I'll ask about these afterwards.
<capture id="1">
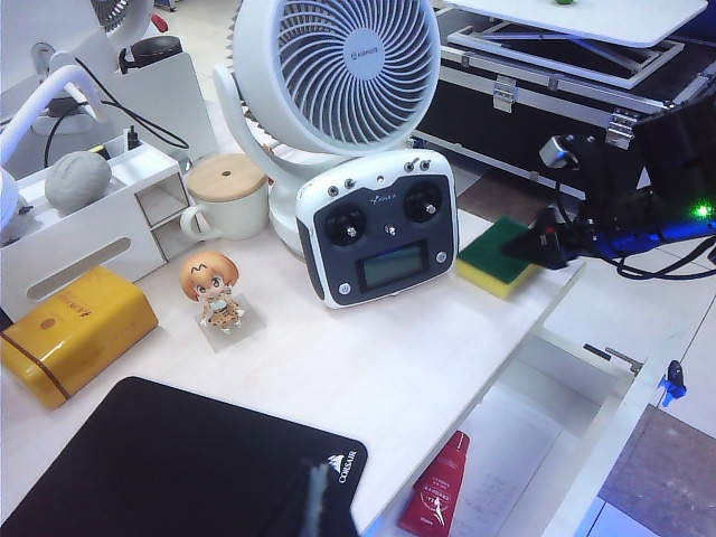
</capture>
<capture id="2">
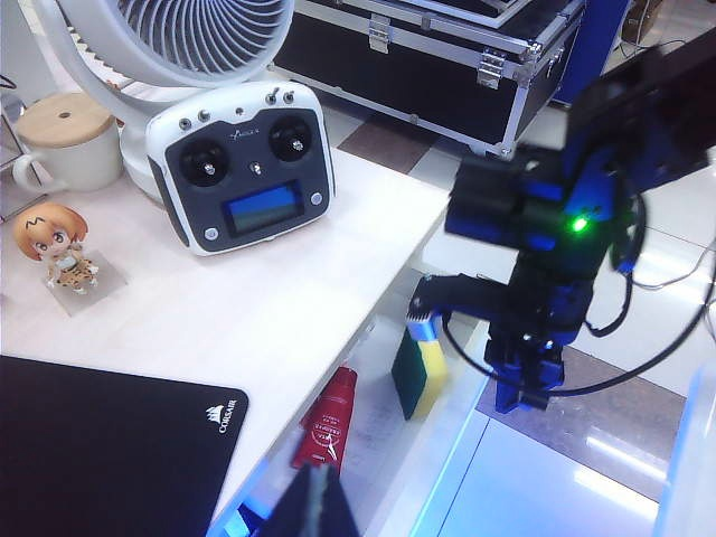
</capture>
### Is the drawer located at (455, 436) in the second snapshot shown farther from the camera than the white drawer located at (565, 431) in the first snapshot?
No

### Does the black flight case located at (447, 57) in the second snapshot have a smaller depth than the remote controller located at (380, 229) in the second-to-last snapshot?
No

